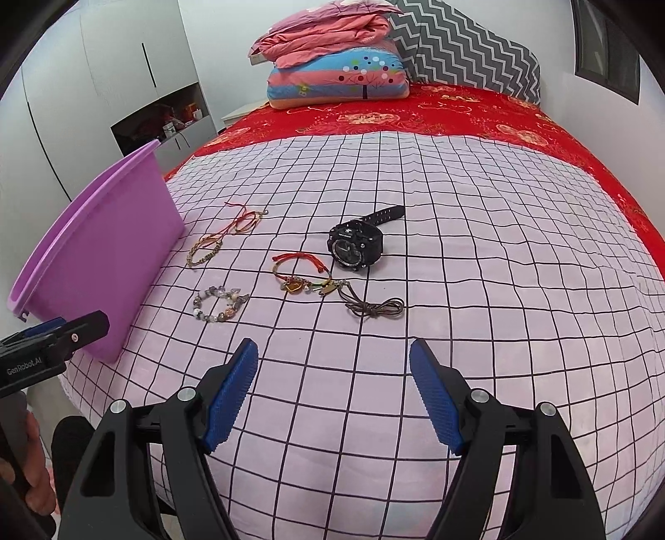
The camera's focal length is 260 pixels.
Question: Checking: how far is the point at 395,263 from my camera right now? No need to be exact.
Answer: about 0.31m

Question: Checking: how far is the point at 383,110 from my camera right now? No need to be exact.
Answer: about 0.81m

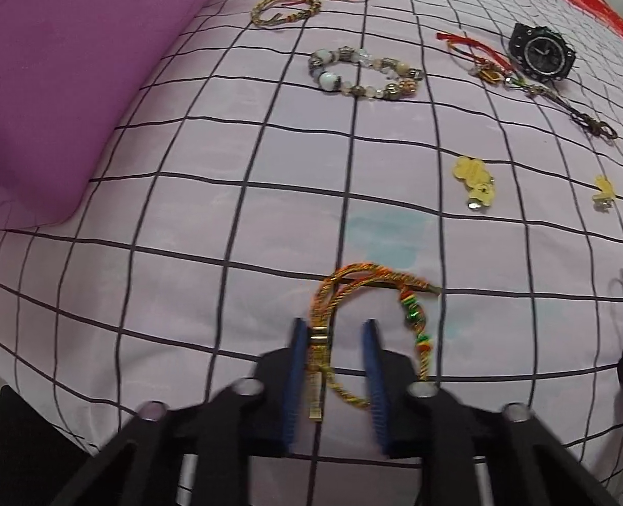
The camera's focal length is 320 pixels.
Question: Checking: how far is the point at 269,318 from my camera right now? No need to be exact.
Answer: about 0.12m

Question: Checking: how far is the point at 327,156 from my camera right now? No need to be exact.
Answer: about 0.15m

